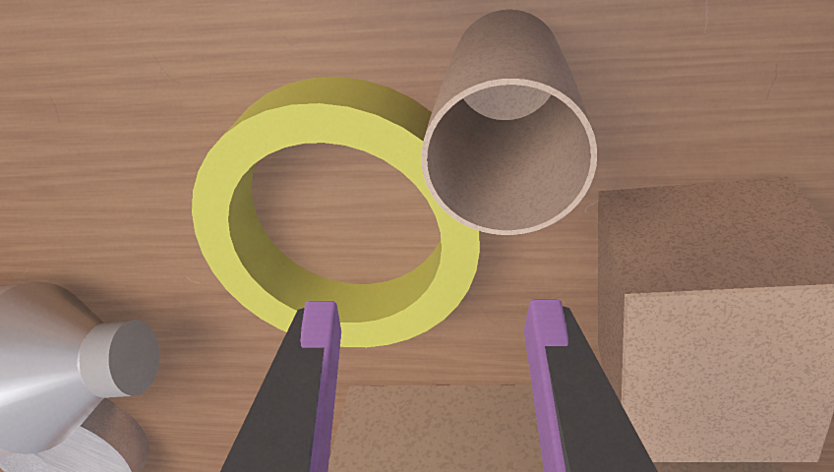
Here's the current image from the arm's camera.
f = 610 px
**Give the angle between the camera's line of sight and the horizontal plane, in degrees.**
55

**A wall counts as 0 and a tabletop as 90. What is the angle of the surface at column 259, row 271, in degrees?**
0

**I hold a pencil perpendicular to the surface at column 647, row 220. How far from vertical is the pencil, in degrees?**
90

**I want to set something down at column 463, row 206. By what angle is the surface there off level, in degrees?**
89

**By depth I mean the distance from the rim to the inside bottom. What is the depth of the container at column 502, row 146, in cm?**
6.2

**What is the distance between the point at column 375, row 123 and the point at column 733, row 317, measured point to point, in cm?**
11.7

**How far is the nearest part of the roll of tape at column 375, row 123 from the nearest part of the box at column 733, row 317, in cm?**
4.2

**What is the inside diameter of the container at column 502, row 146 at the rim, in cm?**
3.7

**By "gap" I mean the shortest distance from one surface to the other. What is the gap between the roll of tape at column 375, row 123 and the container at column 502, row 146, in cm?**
1.1

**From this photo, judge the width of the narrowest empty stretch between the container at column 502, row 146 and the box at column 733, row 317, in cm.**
3.8

